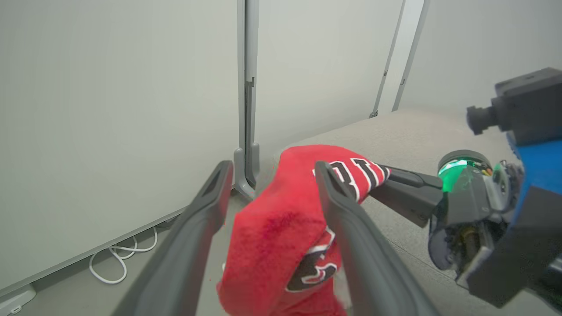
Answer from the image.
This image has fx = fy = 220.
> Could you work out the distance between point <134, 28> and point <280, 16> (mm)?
About 448mm apart.
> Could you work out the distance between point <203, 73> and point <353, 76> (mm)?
About 845mm apart.
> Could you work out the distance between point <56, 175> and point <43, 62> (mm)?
About 248mm apart.
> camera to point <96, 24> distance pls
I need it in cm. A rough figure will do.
The camera is 42cm from point <96, 24>.
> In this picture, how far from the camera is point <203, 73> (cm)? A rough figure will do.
62cm or so.
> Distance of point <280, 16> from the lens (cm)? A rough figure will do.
It's 71cm away.
